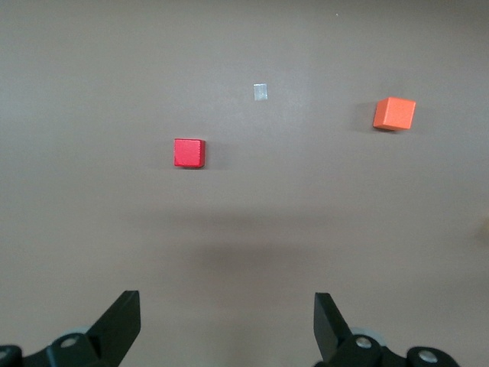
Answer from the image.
[request] Do we move right or left to line up with the red block located at (189, 153)?
[reply] left
[request] What vertical correction in the tool frame aligns the tool tip with the red block located at (189, 153)?
[reply] up: 90mm
[request] In gripper-forward terms, how far away is the red block located at (189, 153) from the tips?
[reply] around 378mm
